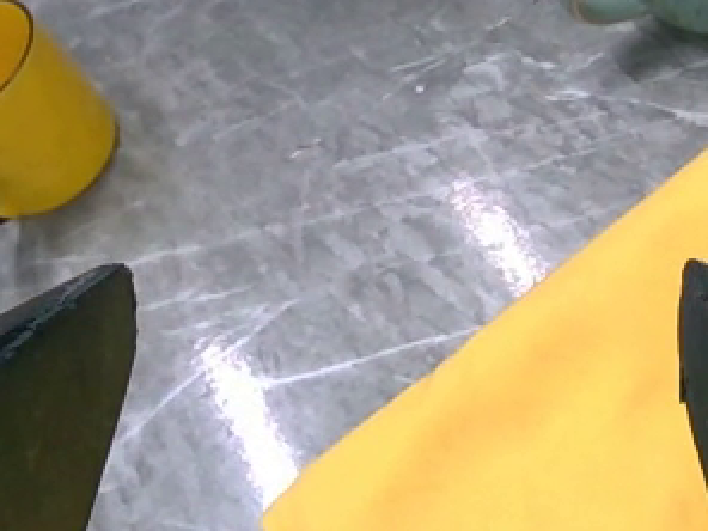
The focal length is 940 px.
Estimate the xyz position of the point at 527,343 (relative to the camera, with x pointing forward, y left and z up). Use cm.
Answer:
(35.8, -6.6, -2.9)

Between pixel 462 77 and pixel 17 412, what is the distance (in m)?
0.384

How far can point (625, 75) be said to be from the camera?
1.427ft

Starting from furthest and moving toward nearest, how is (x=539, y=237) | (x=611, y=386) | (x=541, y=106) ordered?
(x=541, y=106)
(x=539, y=237)
(x=611, y=386)

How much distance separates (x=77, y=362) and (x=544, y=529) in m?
0.238

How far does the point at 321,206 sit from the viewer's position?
1.512 ft

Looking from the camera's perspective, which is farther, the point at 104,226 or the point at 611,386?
the point at 104,226

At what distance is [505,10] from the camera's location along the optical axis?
480 mm

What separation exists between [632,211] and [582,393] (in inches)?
3.00

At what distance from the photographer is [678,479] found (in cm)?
32.1

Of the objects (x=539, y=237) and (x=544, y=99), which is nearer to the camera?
(x=539, y=237)

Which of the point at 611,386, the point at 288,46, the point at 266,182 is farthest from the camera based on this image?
the point at 288,46

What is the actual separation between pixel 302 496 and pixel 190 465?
0.073 meters

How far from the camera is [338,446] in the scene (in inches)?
14.62

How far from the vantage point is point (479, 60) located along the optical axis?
47.1cm

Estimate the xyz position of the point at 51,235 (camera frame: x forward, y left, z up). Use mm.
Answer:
(516, 160, 17)

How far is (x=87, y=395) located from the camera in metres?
0.134

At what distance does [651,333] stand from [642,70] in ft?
0.496

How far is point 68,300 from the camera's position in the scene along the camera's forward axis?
0.129m

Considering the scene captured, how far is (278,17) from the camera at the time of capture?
0.537 metres

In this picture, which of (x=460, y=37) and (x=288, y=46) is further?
(x=288, y=46)

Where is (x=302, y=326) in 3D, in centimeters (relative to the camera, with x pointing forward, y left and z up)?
(43.3, 2.2, -2.7)

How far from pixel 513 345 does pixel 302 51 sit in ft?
0.771
